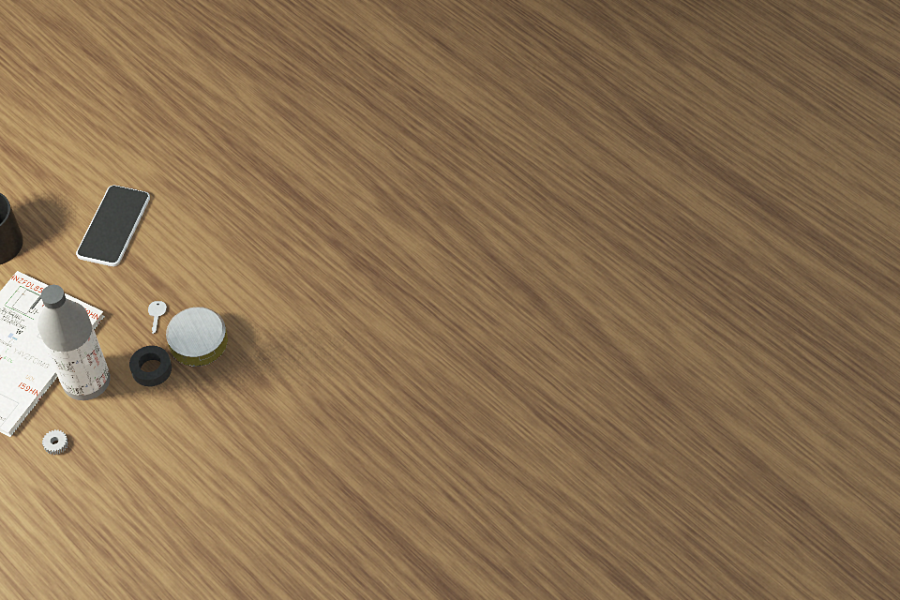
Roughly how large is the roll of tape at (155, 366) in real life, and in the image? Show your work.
Actual size: about 5.9 cm
Edges: (129, 366), (171, 366)
Apparent size = 171 - 129 = 42 px
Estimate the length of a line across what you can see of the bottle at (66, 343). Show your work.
Actual size: about 6.5 cm
Edges: (48, 351), (94, 332)
Apparent size = sqrt((94 - 48)^2 + (351 - 332)^2) = 50 px
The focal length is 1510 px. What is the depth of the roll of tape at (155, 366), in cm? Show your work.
Distance from the camera = focal length * actual size / apparent size = 1510 * 5.9 / 42 = 212.1 cm
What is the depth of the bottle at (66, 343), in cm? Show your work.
Distance from the camera = focal length * actual size / apparent size = 1510 * 6.5 / 50 = 196.3 cm
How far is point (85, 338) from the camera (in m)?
2.036
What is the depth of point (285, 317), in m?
2.218
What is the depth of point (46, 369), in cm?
215.4
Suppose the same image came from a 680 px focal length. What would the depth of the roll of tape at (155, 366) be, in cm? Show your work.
Distance from the camera = focal length * actual size / apparent size = 680 * 5.9 / 42 = 95.5 cm
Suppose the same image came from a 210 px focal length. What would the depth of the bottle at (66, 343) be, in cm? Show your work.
Distance from the camera = focal length * actual size / apparent size = 210 * 6.5 / 50 = 27.3 cm
